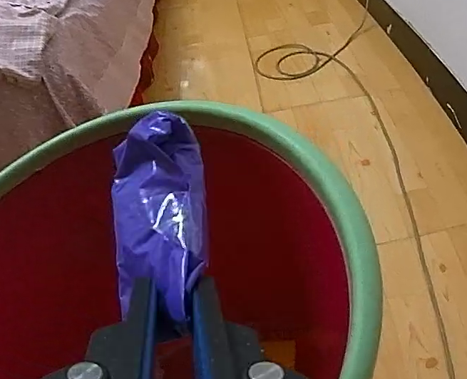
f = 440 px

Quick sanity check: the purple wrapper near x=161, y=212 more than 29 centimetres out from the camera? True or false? false
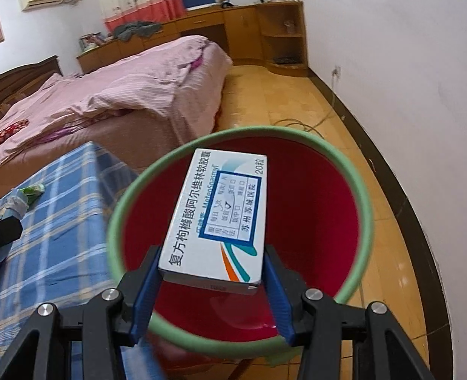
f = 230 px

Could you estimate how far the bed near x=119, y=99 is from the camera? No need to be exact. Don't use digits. seventy-one centimetres
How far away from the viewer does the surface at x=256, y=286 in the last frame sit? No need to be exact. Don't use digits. ten centimetres
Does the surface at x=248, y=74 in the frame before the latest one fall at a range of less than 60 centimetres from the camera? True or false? false
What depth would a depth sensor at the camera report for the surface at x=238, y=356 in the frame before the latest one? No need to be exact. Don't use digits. nine centimetres
